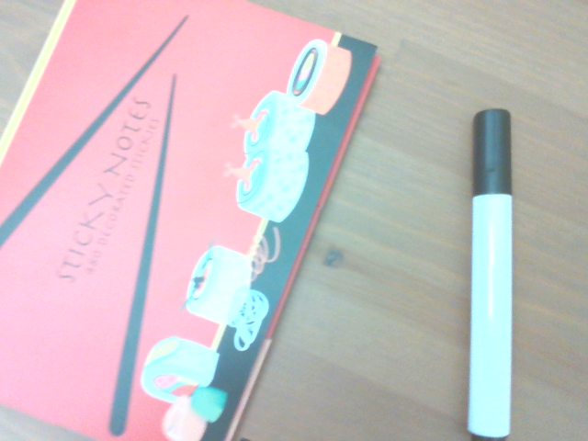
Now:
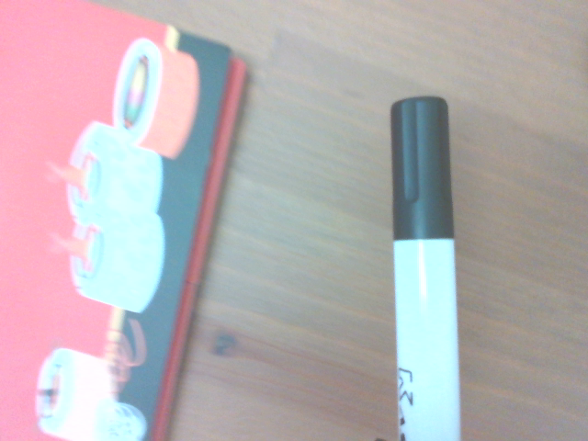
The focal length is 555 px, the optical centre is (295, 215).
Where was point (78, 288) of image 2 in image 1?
[238, 202]
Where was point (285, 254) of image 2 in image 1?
[389, 194]
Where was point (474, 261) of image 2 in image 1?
[532, 208]
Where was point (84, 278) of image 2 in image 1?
[243, 196]
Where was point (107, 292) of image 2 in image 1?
[261, 210]
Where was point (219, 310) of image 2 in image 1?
[336, 234]
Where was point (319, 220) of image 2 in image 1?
[416, 170]
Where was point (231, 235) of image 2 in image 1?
[350, 177]
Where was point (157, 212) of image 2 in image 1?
[306, 151]
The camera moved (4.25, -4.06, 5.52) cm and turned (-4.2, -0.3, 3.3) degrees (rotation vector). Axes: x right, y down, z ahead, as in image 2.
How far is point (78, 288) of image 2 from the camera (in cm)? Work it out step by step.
In image 1: (238, 202)
Lens distortion: small
Corrected for the turn = (238, 202) rotated by (4.2, 0.3, -3.3) degrees = (239, 164)
Parallax in x = 239 - 78 = 161 px
Pixels from centre = 239 - 295 = -56 px
Depth = (focal length · move right - pixels from centre · move ahead) / parallax = (555 · 4.25 - (-56) · 5.52) / 161 = (2358.75 - (-309.12)) / 161 = 2667.87 / 161 = 16.6 cm
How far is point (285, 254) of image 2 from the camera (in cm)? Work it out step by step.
In image 1: (389, 194)
Lens distortion: small
Corrected for the turn = (389, 194) rotated by (4.2, 0.3, -3.3) degrees = (390, 148)
Parallax in y = 148 - 254 = -106 px
Pixels from centre = 148 - 215 = -67 px
Depth = (focal length · move down - pixels from centre · move ahead) / parallax = (555 · (-4.06) - (-67) · 5.52) / (-106) = (-2253.3 - (-369.84)) / (-106) = -1883.46 / (-106) = 17.8 cm
